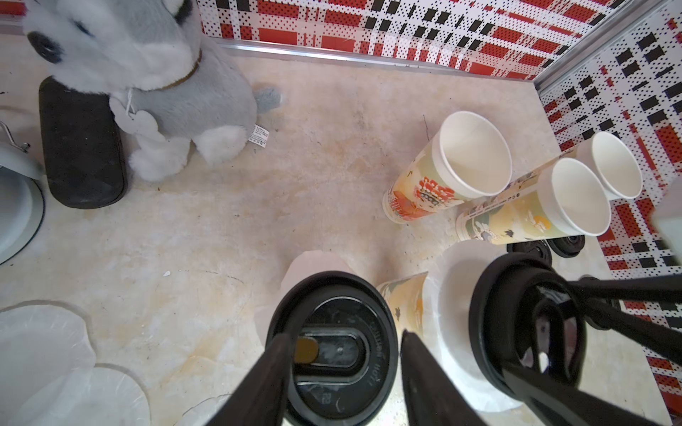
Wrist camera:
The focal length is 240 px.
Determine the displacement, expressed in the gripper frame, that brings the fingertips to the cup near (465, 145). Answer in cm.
right by 14.5 centimetres / up by 2.3 centimetres / forward by 22.8 centimetres
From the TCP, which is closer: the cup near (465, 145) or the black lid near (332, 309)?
the black lid
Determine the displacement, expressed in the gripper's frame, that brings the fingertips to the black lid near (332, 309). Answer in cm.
left by 0.7 centimetres / down by 3.1 centimetres / forward by 4.5 centimetres
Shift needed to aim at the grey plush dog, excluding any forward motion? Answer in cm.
left by 15.8 centimetres / up by 10.8 centimetres
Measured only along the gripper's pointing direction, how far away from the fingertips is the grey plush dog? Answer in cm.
14.6 centimetres
